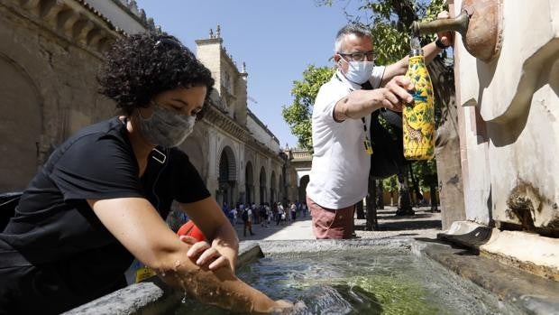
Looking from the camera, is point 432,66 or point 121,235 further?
point 432,66

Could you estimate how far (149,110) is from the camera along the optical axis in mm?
1749

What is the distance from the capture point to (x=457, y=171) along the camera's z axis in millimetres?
5742

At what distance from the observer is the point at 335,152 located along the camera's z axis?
9.05 feet

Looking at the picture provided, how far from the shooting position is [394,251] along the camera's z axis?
115 inches

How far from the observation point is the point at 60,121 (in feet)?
35.0

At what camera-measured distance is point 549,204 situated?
1492 millimetres

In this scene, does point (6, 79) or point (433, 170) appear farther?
point (433, 170)

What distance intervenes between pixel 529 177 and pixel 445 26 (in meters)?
0.83

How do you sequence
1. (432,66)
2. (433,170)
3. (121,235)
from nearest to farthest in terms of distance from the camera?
(121,235), (432,66), (433,170)

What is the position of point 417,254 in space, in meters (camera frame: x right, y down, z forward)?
(0.87, 0.61, 2.68)

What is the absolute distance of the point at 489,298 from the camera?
140 cm

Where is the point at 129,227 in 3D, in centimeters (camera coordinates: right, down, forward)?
(-47, 22, 134)

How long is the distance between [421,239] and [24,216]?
2376mm

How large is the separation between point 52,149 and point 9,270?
10002mm

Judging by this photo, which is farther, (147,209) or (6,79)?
(6,79)

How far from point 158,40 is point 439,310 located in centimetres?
154

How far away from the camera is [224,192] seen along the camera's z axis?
26.6 meters

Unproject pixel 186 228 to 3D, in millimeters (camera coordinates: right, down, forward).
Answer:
(-514, 392, 2348)

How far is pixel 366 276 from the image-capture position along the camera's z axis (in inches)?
88.4

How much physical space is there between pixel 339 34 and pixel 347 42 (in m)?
0.15

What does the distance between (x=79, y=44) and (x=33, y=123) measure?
271 centimetres

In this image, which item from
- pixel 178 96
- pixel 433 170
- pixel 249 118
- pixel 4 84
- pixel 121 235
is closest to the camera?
pixel 121 235
